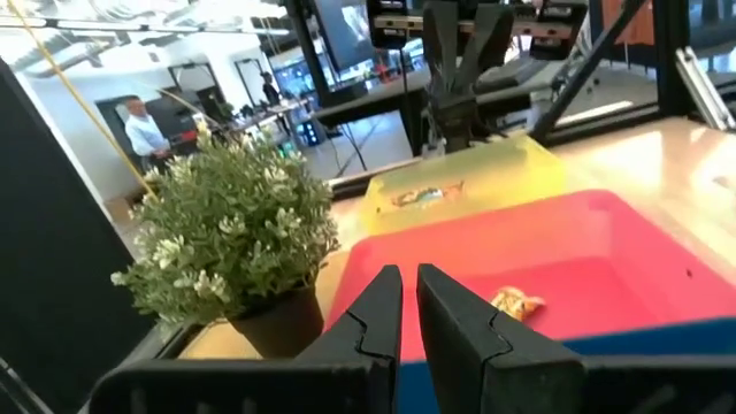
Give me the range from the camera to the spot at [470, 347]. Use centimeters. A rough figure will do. approx. 6cm
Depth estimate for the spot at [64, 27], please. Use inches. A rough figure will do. approx. 156in
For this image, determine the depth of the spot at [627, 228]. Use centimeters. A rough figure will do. approx. 31cm
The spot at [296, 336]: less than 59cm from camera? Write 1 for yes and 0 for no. 1
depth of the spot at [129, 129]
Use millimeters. approx. 4074mm
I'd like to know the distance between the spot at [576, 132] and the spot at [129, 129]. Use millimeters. approx. 4628mm
